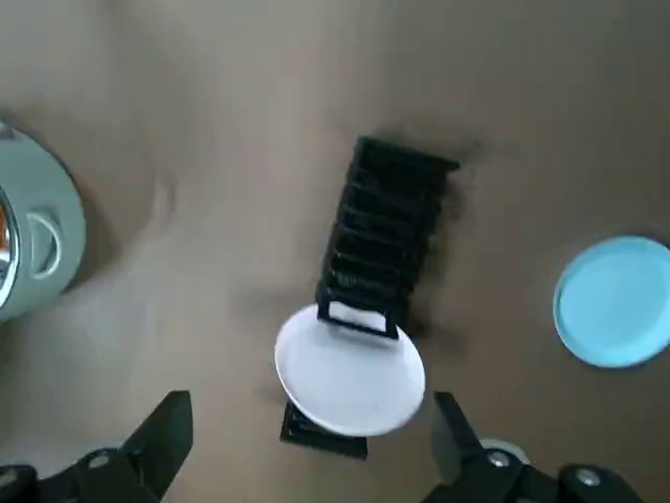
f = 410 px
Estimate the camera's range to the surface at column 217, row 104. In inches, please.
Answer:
about 20.3 inches
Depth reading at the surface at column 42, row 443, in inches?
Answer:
about 24.1 inches
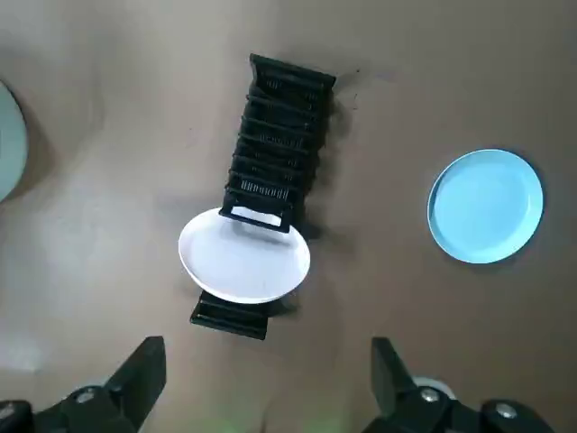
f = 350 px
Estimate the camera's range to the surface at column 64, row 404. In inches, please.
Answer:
about 3.7 inches
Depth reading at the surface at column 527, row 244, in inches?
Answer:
about 23.0 inches
